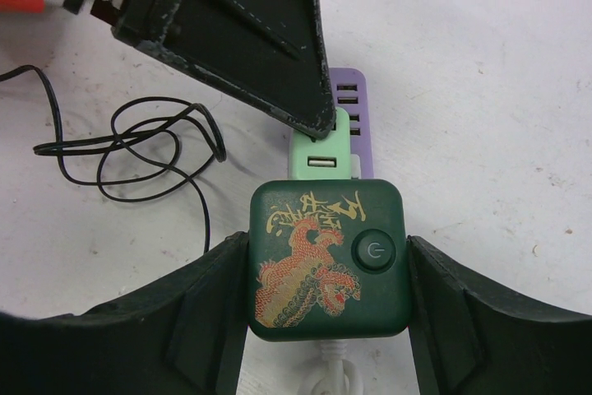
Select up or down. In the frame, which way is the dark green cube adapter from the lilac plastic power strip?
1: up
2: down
2: down
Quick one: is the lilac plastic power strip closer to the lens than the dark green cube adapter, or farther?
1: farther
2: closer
1: farther
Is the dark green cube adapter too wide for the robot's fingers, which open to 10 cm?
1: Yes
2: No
2: No
